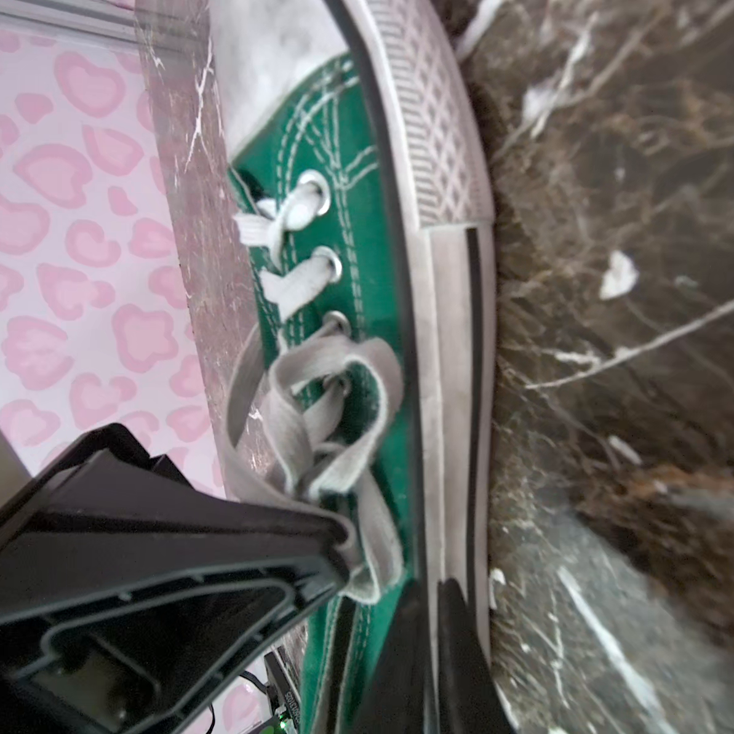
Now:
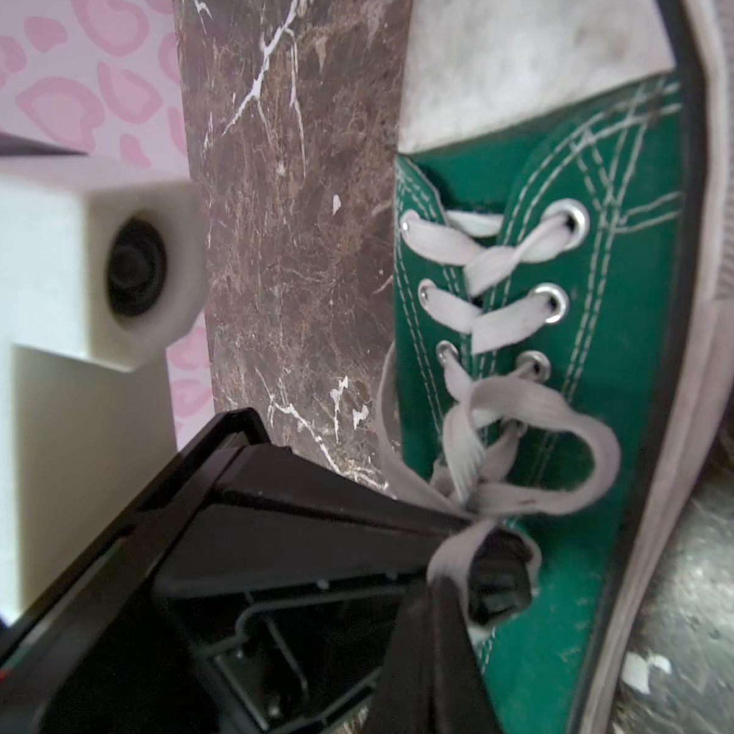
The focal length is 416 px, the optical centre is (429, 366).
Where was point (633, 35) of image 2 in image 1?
[313, 30]
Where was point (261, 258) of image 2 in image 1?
[221, 279]
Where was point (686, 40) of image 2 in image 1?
[349, 26]
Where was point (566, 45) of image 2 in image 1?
[277, 48]
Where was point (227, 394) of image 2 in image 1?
[218, 413]
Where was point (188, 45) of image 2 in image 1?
[155, 98]
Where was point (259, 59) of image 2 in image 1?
[197, 99]
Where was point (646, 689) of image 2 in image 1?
[494, 604]
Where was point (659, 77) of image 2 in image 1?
[336, 58]
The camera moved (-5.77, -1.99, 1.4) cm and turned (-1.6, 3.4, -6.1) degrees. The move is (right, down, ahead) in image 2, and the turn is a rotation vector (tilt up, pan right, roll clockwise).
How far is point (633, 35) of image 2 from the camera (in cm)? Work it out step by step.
In image 1: (313, 30)
Lens distortion: small, but non-square pixels can throw off triangulation
Depth ≈ 7.1 cm
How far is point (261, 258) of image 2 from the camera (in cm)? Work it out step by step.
In image 1: (221, 279)
Lens distortion: small
With the camera's turn undone = (221, 279) rotated by (1.6, -3.4, 6.1) degrees = (199, 240)
Parallax in x = 199 − 261 = -62 px
Pixels from centre = 199 − 429 = -230 px
Depth = (focal length × move right − pixels from centre × move ahead) / parallax = (416 × (-5.77) − (-230) × 1.4) / (-62) = (-2400.32 − (-322)) / (-62) = -2078.32 / (-62) = 33.5 cm
